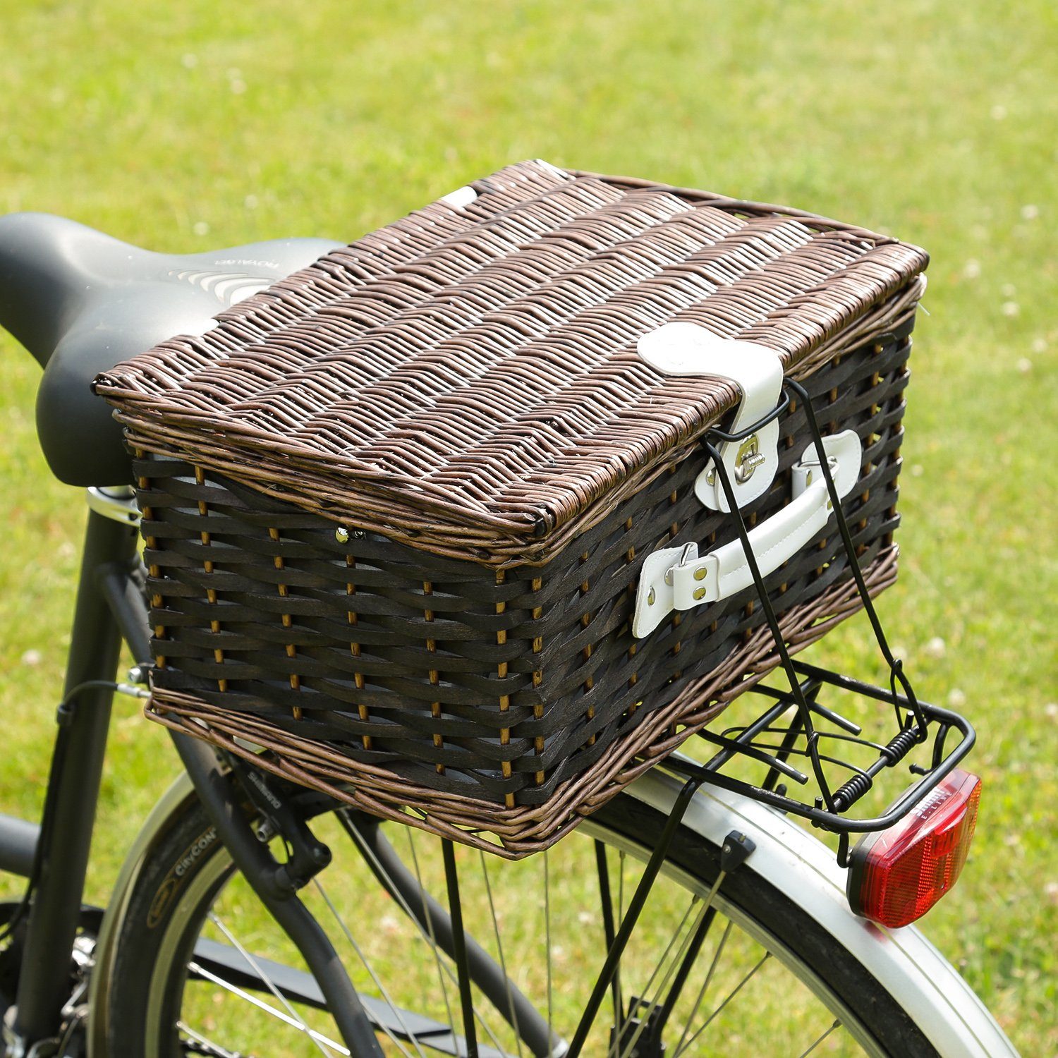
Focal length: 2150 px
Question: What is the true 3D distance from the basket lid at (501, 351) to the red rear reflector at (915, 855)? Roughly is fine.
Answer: approx 11 inches

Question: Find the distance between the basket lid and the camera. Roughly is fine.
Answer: 38 inches from the camera.

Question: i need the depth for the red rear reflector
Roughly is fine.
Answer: The camera is 38 inches from the red rear reflector.

